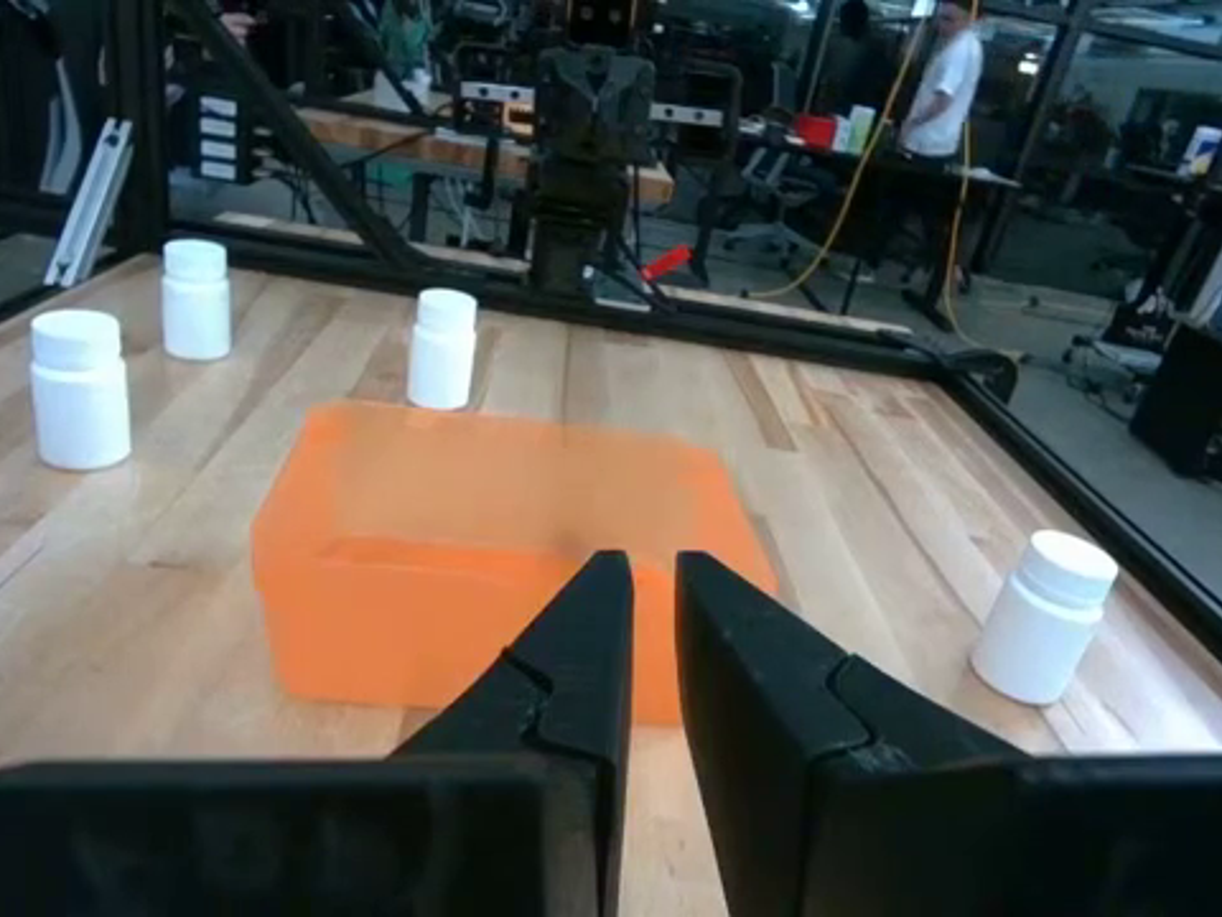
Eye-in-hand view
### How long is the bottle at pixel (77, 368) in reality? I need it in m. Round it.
0.08

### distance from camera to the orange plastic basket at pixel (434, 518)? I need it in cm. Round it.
40

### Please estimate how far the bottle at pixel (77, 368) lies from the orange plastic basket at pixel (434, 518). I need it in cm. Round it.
18

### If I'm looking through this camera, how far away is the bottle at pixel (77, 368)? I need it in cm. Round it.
38

